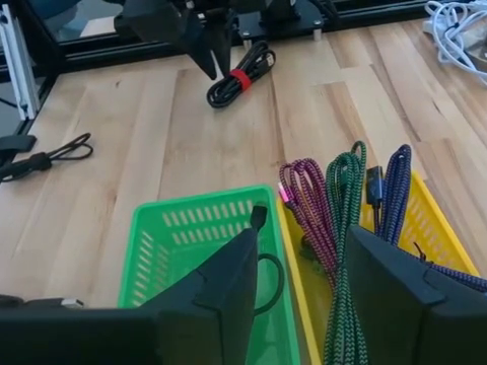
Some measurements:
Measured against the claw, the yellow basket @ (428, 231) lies right.
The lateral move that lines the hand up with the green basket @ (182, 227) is 89 millimetres to the left.
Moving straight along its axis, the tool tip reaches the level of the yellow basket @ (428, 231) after 116 millimetres.
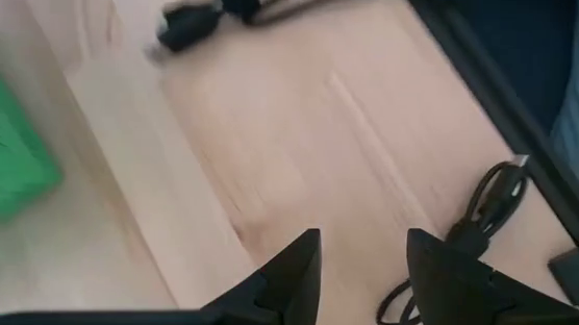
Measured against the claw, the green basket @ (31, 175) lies left.
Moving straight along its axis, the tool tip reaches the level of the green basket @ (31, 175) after 55 millimetres.
